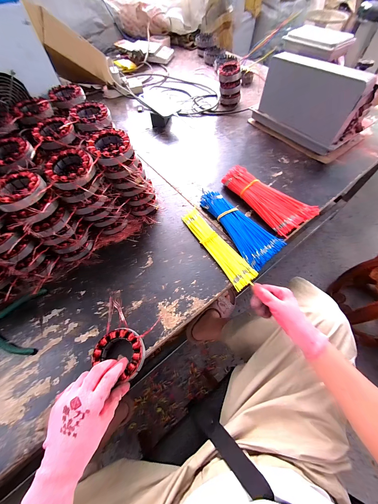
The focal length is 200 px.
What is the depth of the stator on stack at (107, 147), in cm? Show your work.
Endpoints: (85, 148), (133, 148)
True span ≈ 9.7 cm
Span in the image = 133 - 85 = 48 px
Depth = focal length × true span / span in the image = 200 × 9.7 / 48 = 40.4 cm
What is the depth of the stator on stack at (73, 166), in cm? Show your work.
Endpoints: (43, 169), (96, 169)
True span ≈ 10.2 cm
Span in the image = 96 - 43 = 53 px
Depth = focal length × true span / span in the image = 200 × 10.2 / 53 = 38.5 cm
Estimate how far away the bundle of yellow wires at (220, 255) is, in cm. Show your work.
Endpoints: (191, 210), (249, 284)
True span ≈ 23.2 cm
Span in the image = √((249 - 191)² + (284 - 210)²) = 94 px
Depth = focal length × true span / span in the image = 200 × 23.2 / 94 = 49.4 cm
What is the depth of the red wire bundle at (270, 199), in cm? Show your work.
Endpoints: (222, 178), (305, 223)
True span ≈ 25.7 cm
Span in the image = √((305 - 222)² + (223 - 178)²) = 94 px
Depth = focal length × true span / span in the image = 200 × 25.7 / 94 = 54.7 cm
